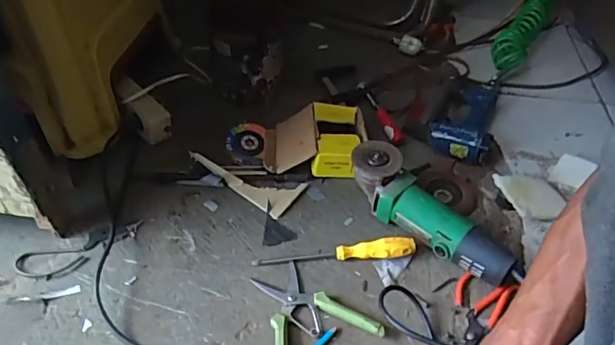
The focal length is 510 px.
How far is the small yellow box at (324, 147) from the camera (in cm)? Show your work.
Edges: (265, 140), (367, 139)
Physical size across the view: about 16.7 cm
Apparent size = sqrt((367 - 265)^2 + (140 - 139)^2) = 102 px
Distance = focal length * physical size / apparent size = 510 * 16.7 / 102 = 83.5 cm
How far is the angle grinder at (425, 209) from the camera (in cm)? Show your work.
Edges: (352, 152), (499, 285)
Physical size across the view: about 28.0 cm
Apparent size = sqrt((499 - 352)^2 + (285 - 152)^2) = 198 px
Distance = focal length * physical size / apparent size = 510 * 28.0 / 198 = 72.1 cm
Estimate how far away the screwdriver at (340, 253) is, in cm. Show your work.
Edges: (252, 263), (415, 245)
Physical size across the view: about 22.7 cm
Apparent size = sqrt((415 - 252)^2 + (263 - 245)^2) = 164 px
Distance = focal length * physical size / apparent size = 510 * 22.7 / 164 = 70.6 cm
